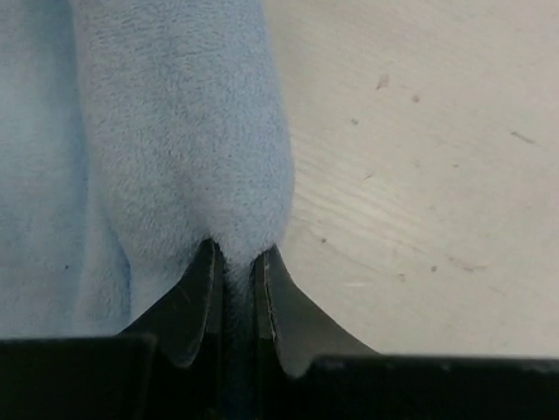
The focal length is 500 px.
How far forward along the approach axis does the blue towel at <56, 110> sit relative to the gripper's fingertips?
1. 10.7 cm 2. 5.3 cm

2. 5.3 cm

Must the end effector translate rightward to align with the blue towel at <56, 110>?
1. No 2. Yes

1. No

